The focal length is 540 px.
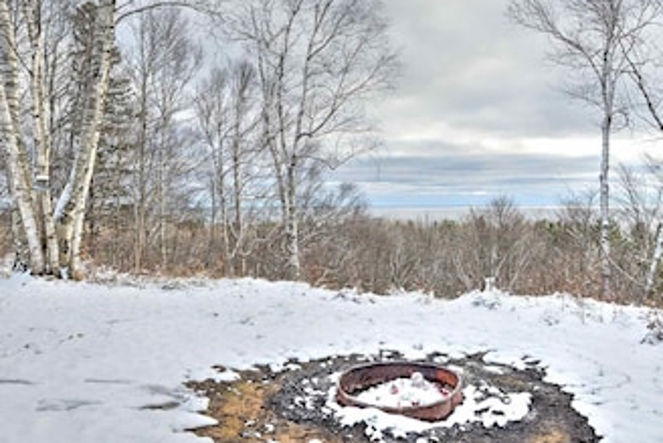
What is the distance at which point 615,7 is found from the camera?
36.7ft

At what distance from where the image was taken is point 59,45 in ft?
48.3

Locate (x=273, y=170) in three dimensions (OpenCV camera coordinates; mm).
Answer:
(-1568, -1392, 14641)

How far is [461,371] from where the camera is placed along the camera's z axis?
4.84 metres

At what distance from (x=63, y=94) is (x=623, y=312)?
15187 millimetres

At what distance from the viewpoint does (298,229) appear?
1558 cm

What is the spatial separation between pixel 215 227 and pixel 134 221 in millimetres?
3092

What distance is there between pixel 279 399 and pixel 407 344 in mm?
1929

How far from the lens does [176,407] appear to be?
3.90 metres

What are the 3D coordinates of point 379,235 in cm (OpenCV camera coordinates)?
(247, 69, 2872)

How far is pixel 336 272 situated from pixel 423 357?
1292 centimetres

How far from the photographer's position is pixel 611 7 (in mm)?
11227

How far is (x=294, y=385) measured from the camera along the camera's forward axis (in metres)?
4.58

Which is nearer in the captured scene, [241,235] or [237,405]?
[237,405]

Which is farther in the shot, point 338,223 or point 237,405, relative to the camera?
point 338,223

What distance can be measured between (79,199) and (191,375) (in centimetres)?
485

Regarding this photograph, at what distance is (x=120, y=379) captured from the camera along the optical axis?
4.32m

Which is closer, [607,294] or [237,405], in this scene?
[237,405]

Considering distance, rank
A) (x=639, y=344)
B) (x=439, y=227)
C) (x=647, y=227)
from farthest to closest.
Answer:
1. (x=439, y=227)
2. (x=647, y=227)
3. (x=639, y=344)

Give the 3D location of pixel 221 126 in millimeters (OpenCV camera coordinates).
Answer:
(-3594, -3117, 17503)

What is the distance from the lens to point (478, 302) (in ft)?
24.7

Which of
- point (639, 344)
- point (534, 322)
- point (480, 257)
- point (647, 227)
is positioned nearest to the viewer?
point (639, 344)

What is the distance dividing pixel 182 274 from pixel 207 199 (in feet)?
27.1
